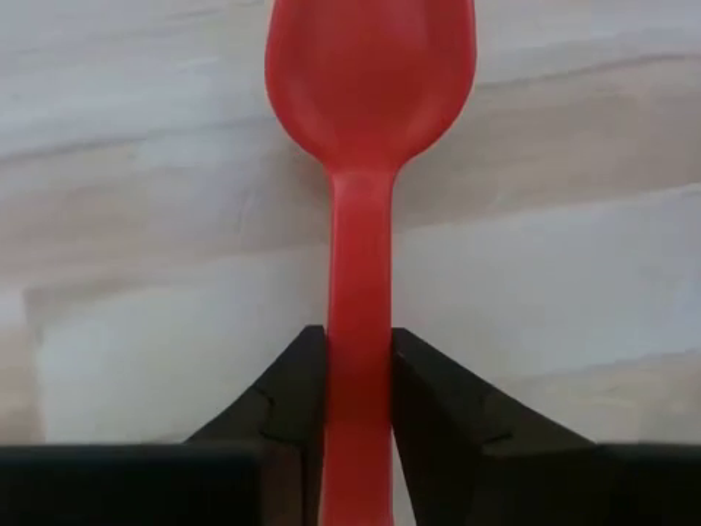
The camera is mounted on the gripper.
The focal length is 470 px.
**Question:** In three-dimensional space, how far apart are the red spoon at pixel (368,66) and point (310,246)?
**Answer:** 4.7 cm

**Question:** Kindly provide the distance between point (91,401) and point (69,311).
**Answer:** 2.5 cm

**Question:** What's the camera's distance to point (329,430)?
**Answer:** 9.0 cm

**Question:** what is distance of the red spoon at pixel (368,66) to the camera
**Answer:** 10.3 cm

